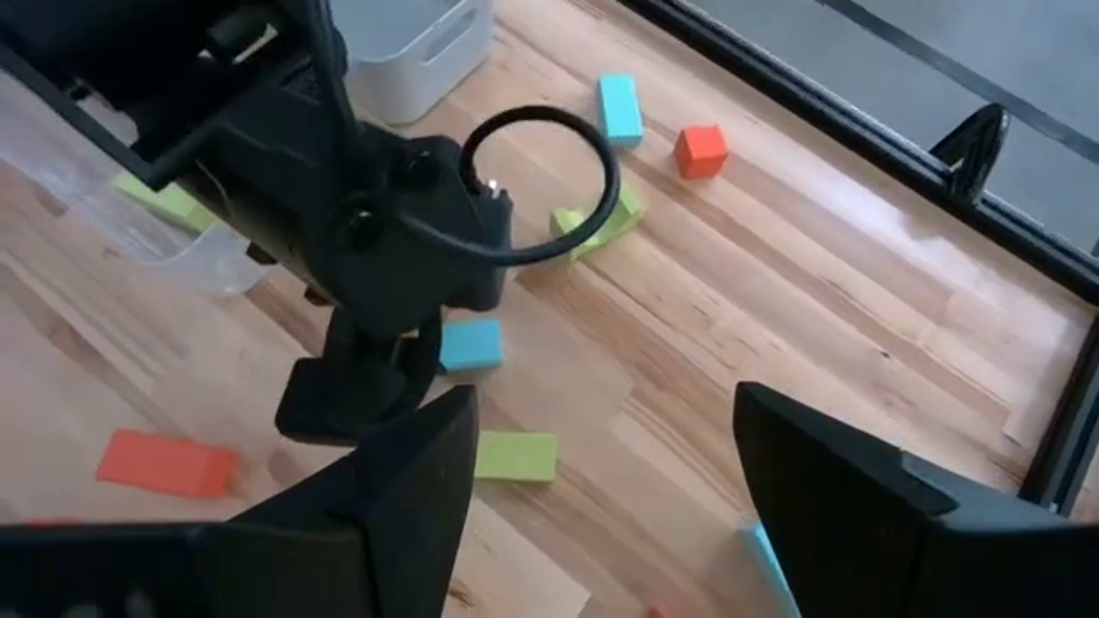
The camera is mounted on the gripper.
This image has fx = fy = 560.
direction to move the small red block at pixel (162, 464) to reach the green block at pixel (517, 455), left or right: right
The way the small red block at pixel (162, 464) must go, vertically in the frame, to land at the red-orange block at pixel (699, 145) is up.
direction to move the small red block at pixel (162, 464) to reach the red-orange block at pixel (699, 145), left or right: right
